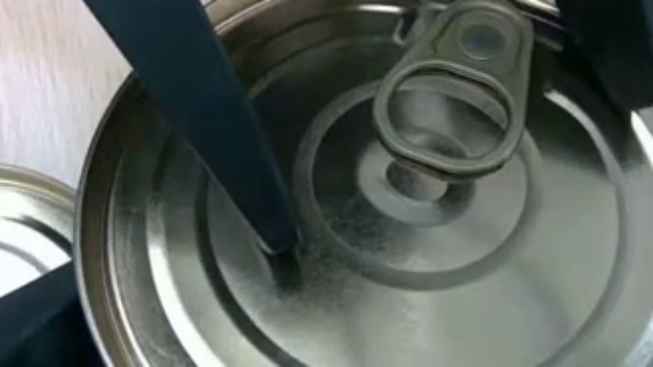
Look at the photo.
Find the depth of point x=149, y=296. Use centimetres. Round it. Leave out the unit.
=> 8
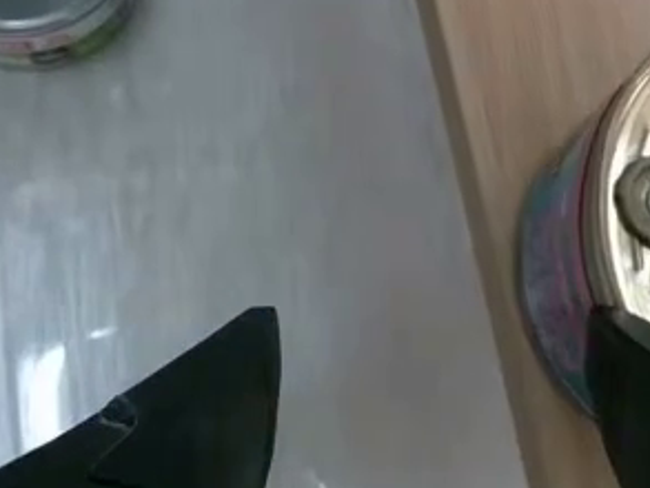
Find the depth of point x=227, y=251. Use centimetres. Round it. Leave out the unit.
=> 30
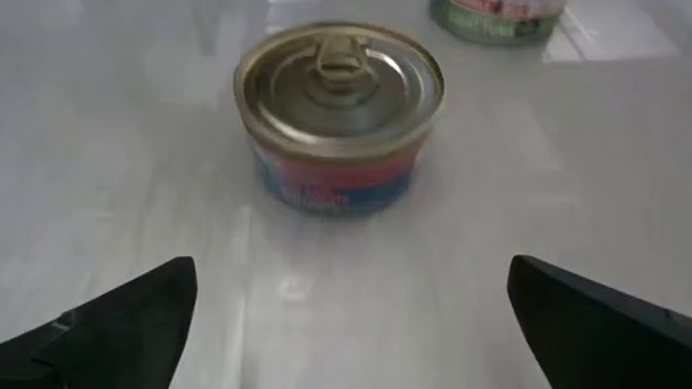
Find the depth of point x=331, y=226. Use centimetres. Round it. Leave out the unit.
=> 19
